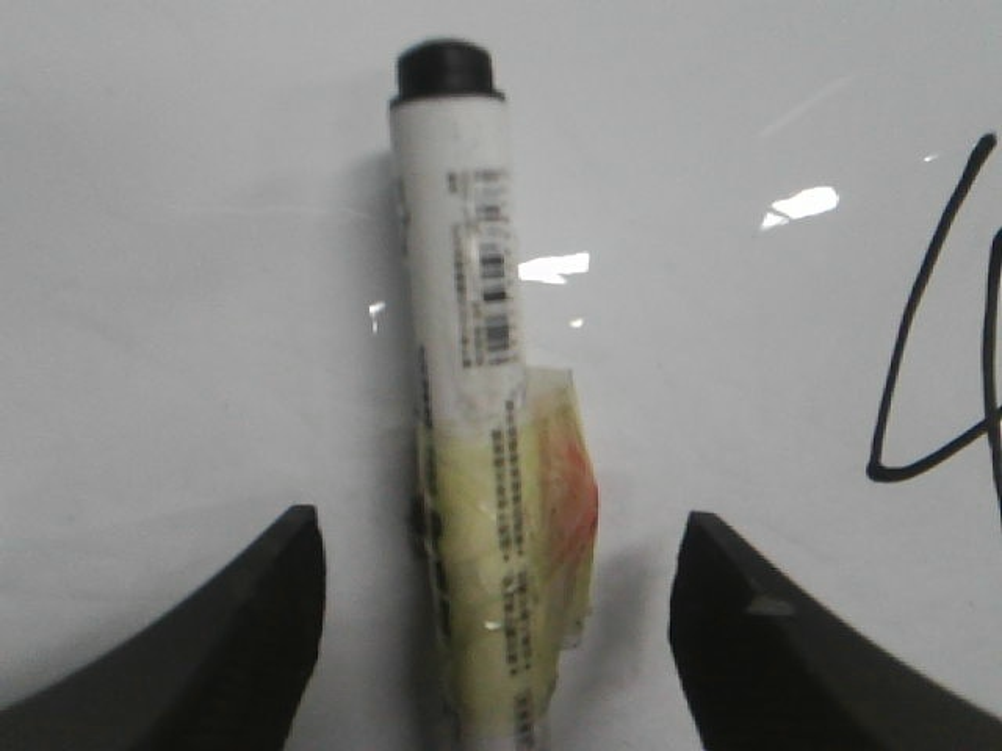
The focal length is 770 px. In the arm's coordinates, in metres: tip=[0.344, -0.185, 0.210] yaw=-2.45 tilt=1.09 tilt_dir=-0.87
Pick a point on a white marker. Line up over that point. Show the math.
White marker: at (472, 282)
Spot straight below the gripper: (499, 563)
Offset right in the image ≈ -0.005 m
Offset up in the image ≈ 0.020 m
Image right, in the arm's axes = (cos(yaw), sin(yaw)) = (cos(-2.45), sin(-2.45)) = (-0.770, -0.638)
Image up, in the arm's axes = (-sin(yaw), cos(yaw)) = (0.638, -0.770)
Move = offset right × image right + offset up × image up = -0.005 × (-0.770, -0.638) + 0.020 × (0.638, -0.770) = (0.017, -0.012) m
Target = tip + move = (0.344, -0.185) + (0.017, -0.012) = (0.361, -0.197) m
Distance to move = √(0.017² + (-0.012)²) = 0.021 m
Already lined up (within 0.02 m)? 0.021 ≥ 0.02, so no
